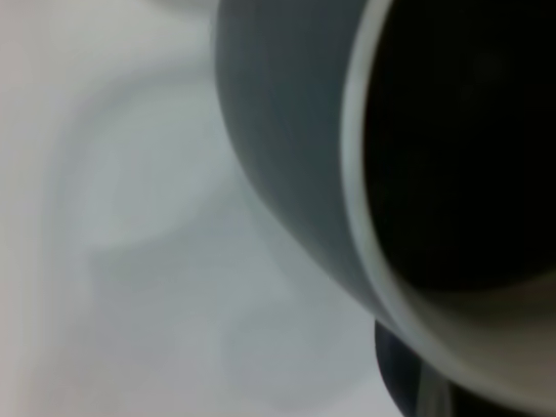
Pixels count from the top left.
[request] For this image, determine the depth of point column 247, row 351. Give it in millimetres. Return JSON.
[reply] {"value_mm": 186}
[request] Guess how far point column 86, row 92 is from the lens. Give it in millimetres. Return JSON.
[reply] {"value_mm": 154}
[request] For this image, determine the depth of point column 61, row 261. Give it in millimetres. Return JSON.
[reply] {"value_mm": 166}
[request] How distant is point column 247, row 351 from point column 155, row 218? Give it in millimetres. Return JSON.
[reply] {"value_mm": 50}
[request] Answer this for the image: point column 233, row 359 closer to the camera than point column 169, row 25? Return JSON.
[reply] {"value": false}
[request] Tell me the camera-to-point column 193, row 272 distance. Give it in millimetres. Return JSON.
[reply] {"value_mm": 175}
